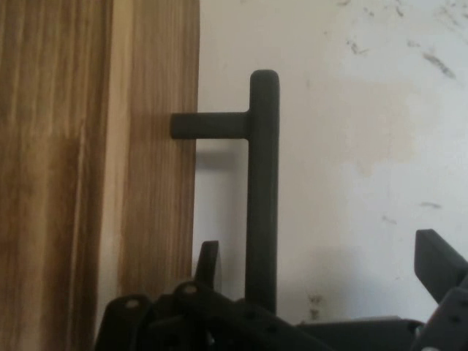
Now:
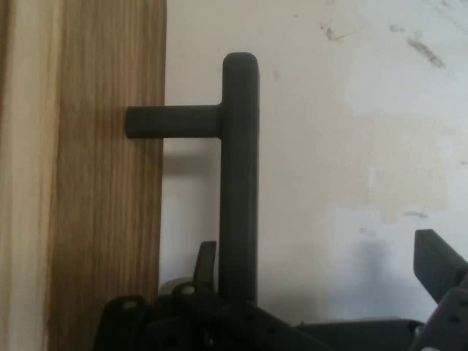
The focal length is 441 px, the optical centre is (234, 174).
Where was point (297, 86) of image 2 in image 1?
[326, 94]
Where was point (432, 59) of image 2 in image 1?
[444, 71]
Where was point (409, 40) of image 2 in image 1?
[424, 54]
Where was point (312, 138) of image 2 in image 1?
[339, 139]
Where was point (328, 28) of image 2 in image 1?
[353, 43]
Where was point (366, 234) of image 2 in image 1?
[387, 222]
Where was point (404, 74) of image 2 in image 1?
[420, 84]
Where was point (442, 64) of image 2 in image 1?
[453, 75]
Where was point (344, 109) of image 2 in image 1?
[368, 114]
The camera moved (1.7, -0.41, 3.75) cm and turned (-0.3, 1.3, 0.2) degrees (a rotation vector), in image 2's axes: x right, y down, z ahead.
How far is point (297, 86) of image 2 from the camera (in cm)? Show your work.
In image 1: (326, 94)
Lens distortion: small
Without the rotation = (326, 94) rotated by (0.3, -1.3, -0.2) degrees = (315, 92)
Shift in x = 315 − 297 = 18 px
Pixels from centre = 315 − 234 = 81 px
Depth = (focal length × move right − pixels from centre × move ahead) ÷ shift = (441 × 1.7 − 81 × 3.75) ÷ 18 = (749.7 − 303.75) ÷ 18 = 445.95 ÷ 18 = 24.8 cm
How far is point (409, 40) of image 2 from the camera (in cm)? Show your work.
In image 1: (424, 54)
Lens distortion: small
Without the rotation = (424, 54) rotated by (0.3, -1.3, -0.2) degrees = (412, 52)
Shift in y = 52 − 40 = 12 px
Pixels from centre = 52 − 174 = -122 px
Depth = (focal length × move down − pixels from centre × move ahead) ÷ shift = (441 × (-0.41) − (-122) × 3.75) ÷ 12 = (-180.81 − (-457.5)) ÷ 12 = 276.69 ÷ 12 = 23.1 cm
